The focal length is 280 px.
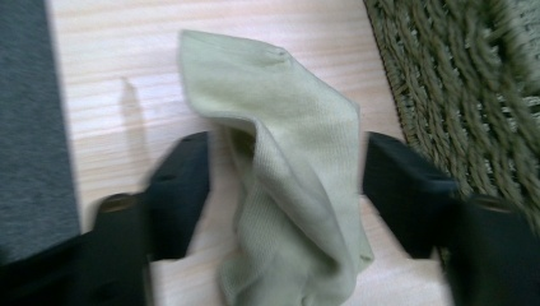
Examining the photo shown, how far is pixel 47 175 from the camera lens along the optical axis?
2.295 feet

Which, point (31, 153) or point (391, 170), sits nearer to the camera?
point (391, 170)

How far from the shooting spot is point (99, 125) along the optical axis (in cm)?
14.0

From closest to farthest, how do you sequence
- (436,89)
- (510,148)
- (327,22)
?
(510,148)
(436,89)
(327,22)

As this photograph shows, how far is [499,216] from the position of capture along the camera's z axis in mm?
64

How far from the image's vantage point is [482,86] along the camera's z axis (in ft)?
0.372

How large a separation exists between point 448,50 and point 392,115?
0.049 metres

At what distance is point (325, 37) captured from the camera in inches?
6.60

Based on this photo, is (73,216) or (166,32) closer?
(166,32)

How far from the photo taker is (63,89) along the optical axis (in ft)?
0.459

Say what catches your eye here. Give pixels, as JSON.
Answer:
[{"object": "pale green sock", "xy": [287, 211]}]

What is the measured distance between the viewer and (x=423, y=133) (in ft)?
0.489

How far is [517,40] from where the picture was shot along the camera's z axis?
0.098 metres

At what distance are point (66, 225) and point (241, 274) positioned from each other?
75.9cm

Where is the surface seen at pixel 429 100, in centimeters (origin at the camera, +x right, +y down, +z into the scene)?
(8.2, -2.7, 14.1)

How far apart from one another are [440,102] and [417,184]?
8.3 cm

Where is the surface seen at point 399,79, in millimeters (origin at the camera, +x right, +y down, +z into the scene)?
(74, -42, 158)

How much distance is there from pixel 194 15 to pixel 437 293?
20.9 cm
